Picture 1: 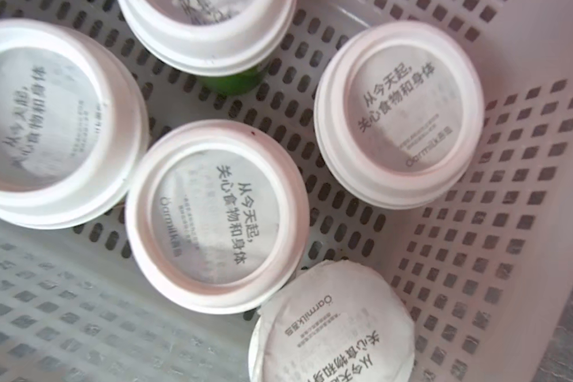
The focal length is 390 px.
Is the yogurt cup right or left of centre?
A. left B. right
B. right

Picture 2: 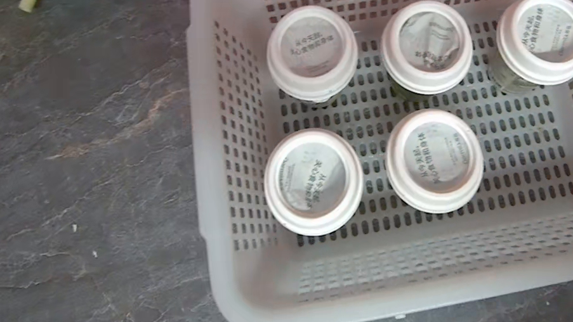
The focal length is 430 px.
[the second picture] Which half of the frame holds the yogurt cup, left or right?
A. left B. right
B. right

